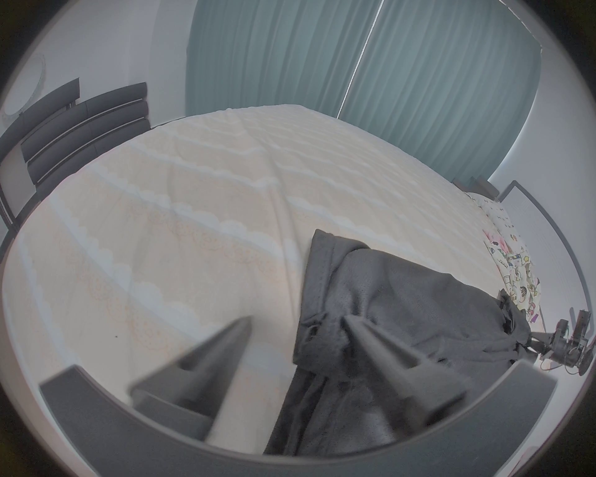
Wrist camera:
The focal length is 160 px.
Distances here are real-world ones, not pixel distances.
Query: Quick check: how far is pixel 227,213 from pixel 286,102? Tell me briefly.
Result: Looks like 155 cm.
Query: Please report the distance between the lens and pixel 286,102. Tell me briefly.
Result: It's about 116 cm away.
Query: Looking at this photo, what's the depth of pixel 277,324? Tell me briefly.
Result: 9 cm.
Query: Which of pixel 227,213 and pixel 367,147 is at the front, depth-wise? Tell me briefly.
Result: It's pixel 227,213.
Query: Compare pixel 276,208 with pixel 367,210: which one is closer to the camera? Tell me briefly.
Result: Pixel 276,208, I think.
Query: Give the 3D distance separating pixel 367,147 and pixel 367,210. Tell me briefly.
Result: 43 cm
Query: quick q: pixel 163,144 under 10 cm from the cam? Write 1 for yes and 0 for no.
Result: 0
